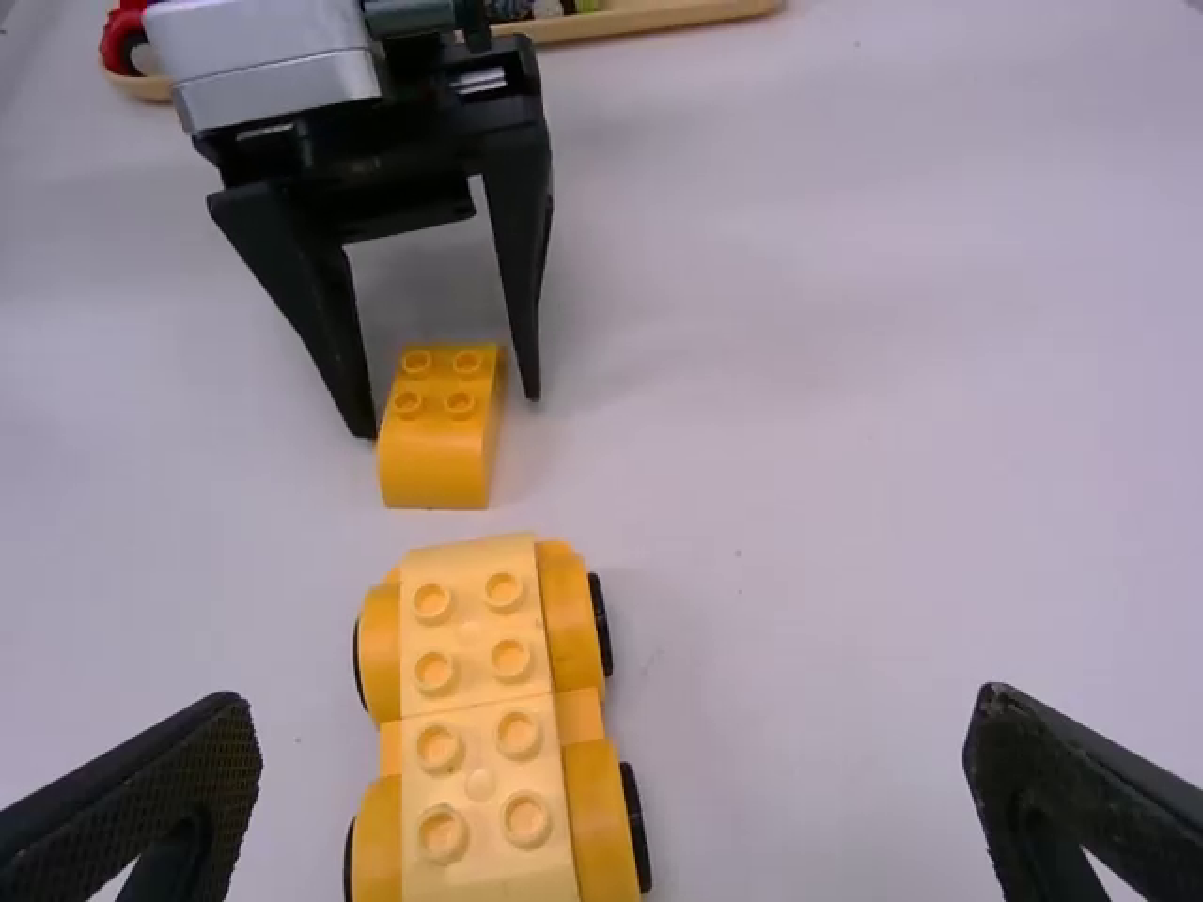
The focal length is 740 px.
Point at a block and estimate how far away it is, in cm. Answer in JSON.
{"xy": [437, 446], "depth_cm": 21.6}
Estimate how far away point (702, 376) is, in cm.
25.5
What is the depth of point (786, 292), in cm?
27.8
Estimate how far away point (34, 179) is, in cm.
34.3
